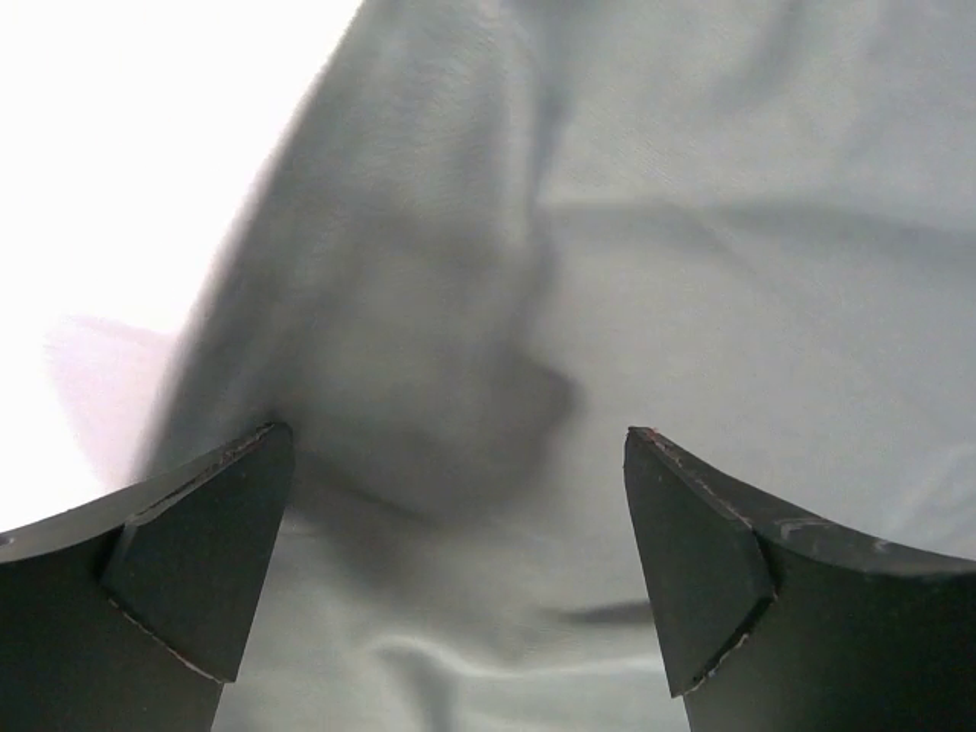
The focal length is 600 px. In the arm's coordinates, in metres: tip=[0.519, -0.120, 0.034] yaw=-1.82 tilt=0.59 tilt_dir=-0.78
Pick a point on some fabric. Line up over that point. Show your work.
Fabric: pixel (543, 227)
Going straight down, the gripper lands at: (438, 411)
Offset right in the image ≈ 0.028 m
Offset up in the image ≈ 0.048 m
Image right, in the arm's axes = (cos(yaw), sin(yaw)) = (cos(-1.82), sin(-1.82)) = (-0.247, -0.969)
Image up, in the arm's axes = (-sin(yaw), cos(yaw)) = (0.969, -0.247)
Move = offset right · image right + offset up · image up = 0.028 · (-0.247, -0.969) + 0.048 · (0.969, -0.247) = (0.040, -0.039) m
Target = tip + move = (0.519, -0.120) + (0.040, -0.039) = (0.559, -0.159) m
Length of the move = √(0.040² + (-0.039)²) = 0.056 m
Already lined up (within 0.02 m)? 0.056 ≥ 0.02, so no
